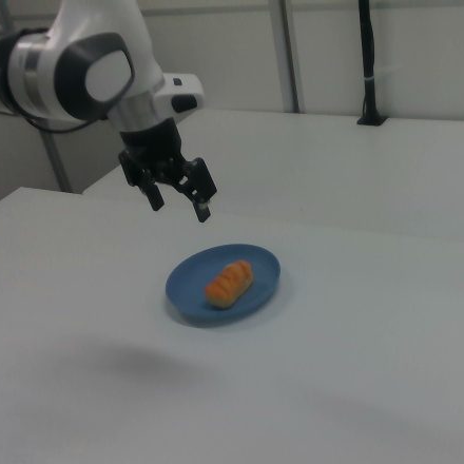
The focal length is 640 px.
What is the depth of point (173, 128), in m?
0.869
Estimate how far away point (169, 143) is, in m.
0.867
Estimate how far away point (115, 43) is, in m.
0.734
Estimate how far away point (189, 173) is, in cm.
87.6
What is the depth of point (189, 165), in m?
0.874
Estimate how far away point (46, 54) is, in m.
0.696
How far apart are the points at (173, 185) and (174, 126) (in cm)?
8.4
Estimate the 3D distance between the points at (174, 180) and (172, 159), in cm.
3.3
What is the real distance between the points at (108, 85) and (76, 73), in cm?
4.1
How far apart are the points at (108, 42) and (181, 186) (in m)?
0.234
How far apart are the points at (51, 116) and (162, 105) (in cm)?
14.2
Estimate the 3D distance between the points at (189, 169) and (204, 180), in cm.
3.0
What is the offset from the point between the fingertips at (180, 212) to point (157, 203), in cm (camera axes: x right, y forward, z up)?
-3.9, 1.4, 1.6
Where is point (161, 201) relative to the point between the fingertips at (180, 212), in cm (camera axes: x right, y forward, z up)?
-3.4, 2.2, 1.8
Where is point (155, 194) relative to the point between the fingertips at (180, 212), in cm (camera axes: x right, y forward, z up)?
-4.0, 0.6, 2.8
